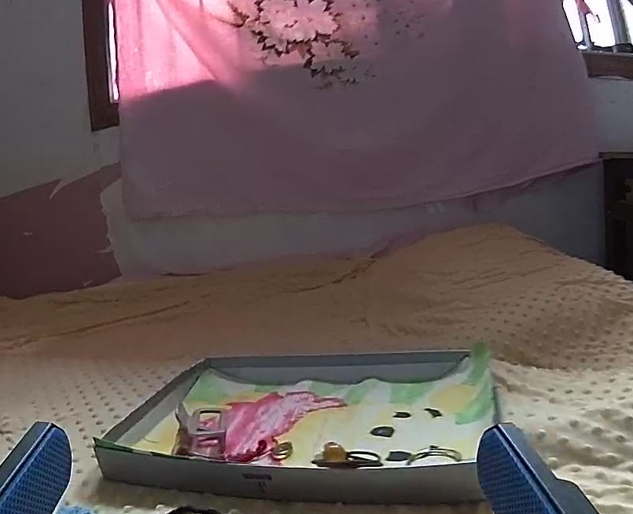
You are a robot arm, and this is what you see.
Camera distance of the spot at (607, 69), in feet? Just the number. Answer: 3.8
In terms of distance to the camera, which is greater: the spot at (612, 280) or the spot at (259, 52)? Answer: spot at (259, 52)
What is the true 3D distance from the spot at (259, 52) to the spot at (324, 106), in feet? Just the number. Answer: 0.8
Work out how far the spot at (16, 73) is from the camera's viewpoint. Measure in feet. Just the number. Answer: 4.3
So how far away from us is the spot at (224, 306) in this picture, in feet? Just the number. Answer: 3.8
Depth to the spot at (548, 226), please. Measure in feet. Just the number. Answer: 4.0
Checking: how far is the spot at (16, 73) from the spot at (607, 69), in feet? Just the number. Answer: 6.1
